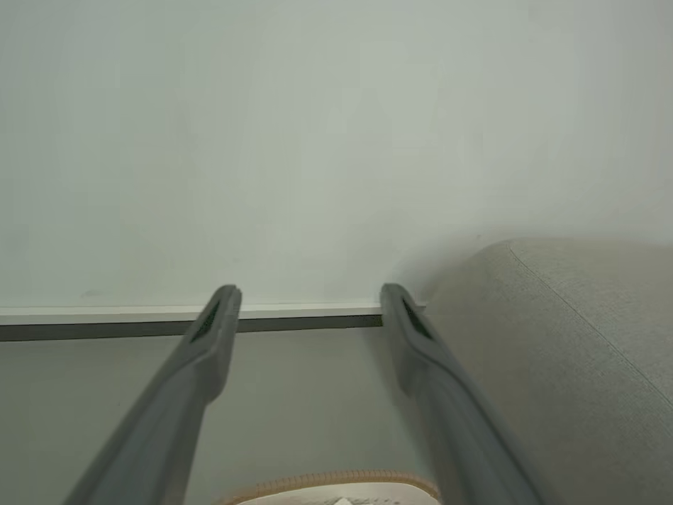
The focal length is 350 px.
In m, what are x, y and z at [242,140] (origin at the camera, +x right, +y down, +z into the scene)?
(-0.120, -0.144, 0.440)

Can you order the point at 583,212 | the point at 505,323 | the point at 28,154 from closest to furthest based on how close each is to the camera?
the point at 28,154 < the point at 505,323 < the point at 583,212

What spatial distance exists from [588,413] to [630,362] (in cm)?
7.3

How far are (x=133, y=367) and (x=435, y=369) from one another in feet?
1.946

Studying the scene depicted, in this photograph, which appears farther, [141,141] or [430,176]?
[430,176]

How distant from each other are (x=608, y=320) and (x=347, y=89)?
42.5cm

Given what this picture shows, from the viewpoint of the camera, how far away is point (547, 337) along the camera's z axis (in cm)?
45.1

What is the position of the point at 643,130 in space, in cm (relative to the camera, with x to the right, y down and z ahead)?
(57.4, -22.8, 68.7)

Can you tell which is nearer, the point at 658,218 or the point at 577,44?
the point at 577,44

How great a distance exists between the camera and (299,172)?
49.6 cm

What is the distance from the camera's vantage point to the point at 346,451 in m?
0.528

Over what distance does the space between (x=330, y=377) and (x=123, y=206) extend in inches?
17.69

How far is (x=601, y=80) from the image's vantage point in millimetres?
581

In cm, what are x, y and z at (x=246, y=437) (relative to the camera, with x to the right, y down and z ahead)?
(-13.5, 27.9, 49.5)

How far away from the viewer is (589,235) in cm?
84.7

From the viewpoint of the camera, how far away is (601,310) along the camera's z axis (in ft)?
1.456

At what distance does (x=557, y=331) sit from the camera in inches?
17.61

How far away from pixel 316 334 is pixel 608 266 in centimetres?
49.4

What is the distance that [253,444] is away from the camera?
1.609ft

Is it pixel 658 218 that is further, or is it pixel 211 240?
pixel 658 218

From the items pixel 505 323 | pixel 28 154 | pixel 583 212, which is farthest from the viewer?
pixel 583 212

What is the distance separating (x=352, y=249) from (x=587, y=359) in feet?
1.183

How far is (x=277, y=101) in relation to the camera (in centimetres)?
42.8
